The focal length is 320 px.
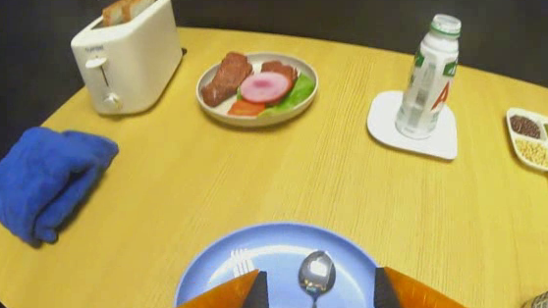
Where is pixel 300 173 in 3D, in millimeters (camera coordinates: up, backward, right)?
(-28, -409, 33)

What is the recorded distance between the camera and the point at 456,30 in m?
0.305

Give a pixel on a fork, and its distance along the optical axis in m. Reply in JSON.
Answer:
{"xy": [243, 264], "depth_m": 0.301}

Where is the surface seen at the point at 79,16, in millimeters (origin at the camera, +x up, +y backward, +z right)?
(538, -886, -718)

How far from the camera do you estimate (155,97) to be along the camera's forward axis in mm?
533

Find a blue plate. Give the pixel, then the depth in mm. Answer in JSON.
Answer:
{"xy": [336, 252], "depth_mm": 307}

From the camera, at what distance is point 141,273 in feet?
1.002

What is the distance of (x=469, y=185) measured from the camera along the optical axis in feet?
1.226

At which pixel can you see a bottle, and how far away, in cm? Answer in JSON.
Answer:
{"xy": [430, 76], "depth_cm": 35.9}

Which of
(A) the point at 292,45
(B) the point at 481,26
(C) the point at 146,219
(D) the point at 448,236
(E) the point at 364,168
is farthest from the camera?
(A) the point at 292,45

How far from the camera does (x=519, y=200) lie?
13.54 inches

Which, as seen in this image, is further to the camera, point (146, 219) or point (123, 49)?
point (123, 49)

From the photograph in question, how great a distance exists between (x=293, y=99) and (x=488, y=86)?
412 mm

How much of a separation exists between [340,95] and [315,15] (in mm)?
252

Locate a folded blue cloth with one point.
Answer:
(46, 179)

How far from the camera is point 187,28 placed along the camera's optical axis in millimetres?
787

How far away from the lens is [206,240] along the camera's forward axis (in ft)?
1.106

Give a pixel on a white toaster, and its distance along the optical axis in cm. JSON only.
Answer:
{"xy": [127, 56], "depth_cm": 43.5}

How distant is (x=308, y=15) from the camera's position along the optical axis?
640mm

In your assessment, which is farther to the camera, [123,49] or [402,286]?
[123,49]

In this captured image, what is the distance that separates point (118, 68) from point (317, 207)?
1.234 feet

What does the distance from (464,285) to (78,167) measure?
18.86 inches
